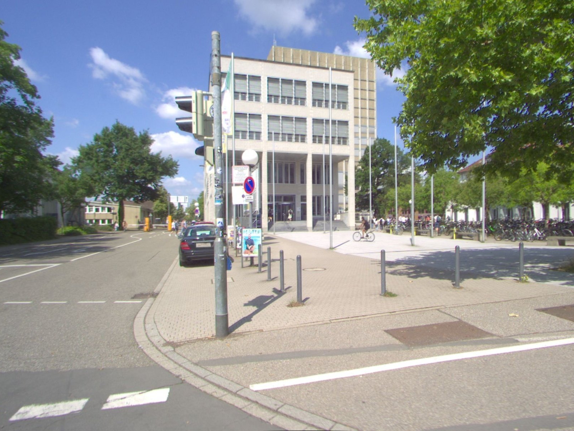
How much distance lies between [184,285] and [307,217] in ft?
111

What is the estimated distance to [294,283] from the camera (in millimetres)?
8384

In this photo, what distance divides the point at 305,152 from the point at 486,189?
20844mm

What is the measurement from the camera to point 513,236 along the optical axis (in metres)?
22.3

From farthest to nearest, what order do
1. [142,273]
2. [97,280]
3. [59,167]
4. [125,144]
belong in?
[125,144]
[59,167]
[142,273]
[97,280]

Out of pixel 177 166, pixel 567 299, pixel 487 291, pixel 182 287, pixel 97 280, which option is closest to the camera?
pixel 567 299

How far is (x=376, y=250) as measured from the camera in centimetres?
1887

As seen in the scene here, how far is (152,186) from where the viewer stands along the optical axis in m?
74.1

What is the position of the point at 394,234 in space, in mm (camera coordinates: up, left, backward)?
(-1752, -10353, -33359)

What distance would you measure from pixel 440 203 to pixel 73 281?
3725cm

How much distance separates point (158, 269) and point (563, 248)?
19.3 meters

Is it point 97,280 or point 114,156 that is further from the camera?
point 114,156

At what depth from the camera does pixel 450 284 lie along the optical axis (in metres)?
7.56

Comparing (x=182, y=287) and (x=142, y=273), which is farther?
(x=142, y=273)

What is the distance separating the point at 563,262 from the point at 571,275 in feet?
10.5

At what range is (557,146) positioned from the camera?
1200 centimetres

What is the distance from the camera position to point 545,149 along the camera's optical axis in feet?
31.9

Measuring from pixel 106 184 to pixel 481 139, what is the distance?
63.4m

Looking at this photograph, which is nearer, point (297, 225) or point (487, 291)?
point (487, 291)

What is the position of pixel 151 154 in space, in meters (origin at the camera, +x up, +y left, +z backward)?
(9.94, 22.87, -61.50)

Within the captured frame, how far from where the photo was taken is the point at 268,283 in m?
8.53

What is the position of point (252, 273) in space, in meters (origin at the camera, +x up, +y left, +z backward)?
(-1.62, 0.98, -10.34)

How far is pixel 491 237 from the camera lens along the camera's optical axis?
26.5 m
